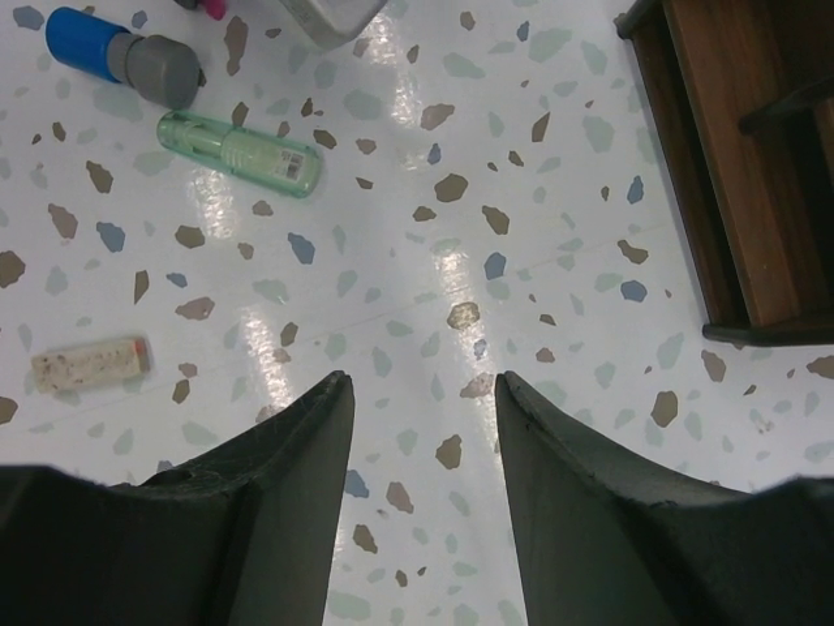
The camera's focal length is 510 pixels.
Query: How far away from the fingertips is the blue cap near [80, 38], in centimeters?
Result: 24.7
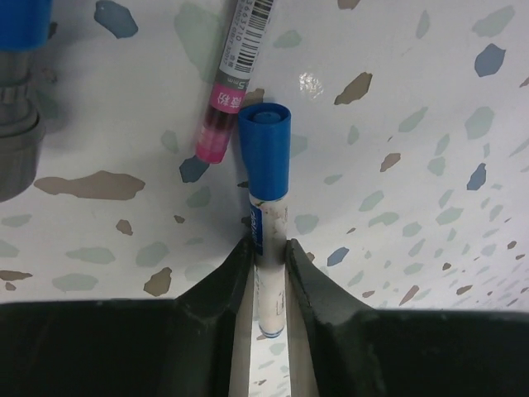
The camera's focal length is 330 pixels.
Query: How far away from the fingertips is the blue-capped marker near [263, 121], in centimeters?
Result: 6.5
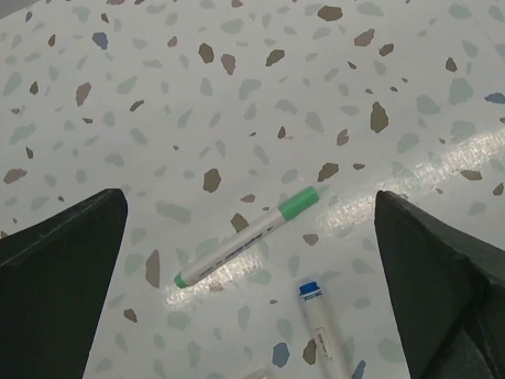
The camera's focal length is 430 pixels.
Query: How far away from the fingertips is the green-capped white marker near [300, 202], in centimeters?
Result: 17.7
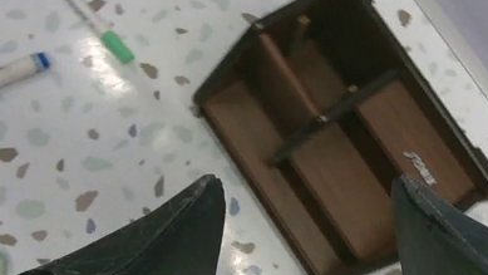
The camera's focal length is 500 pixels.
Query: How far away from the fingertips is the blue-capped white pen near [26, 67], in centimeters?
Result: 35.0
